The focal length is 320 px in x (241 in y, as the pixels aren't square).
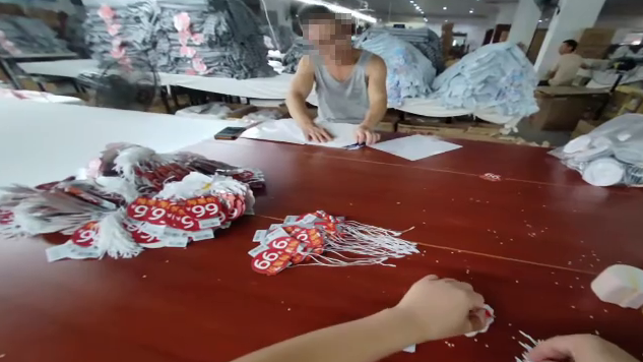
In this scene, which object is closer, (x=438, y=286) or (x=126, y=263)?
(x=438, y=286)

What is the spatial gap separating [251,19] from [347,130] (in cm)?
263.4

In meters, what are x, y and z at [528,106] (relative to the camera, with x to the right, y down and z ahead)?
(1.886, -0.907, 2.712)

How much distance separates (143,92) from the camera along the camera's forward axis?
2344 mm

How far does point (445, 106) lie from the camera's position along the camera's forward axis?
8.929 ft

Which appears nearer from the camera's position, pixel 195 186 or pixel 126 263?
pixel 126 263

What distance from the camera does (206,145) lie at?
131.9 cm

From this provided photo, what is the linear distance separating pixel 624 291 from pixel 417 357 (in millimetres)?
357

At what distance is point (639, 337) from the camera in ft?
1.26

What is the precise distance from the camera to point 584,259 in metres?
0.56

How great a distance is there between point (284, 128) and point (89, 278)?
965 millimetres

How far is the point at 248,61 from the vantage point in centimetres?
354.4

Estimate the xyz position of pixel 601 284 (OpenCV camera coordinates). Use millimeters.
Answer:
(469, 230, 456)

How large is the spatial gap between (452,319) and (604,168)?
0.95m

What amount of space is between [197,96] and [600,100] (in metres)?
6.16

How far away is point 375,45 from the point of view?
268.9 centimetres

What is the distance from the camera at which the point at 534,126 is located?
5327 millimetres

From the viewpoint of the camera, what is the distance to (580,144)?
3.520 ft

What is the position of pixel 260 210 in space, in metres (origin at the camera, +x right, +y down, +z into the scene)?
(-0.141, 0.096, 0.791)

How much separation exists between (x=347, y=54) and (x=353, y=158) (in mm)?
645
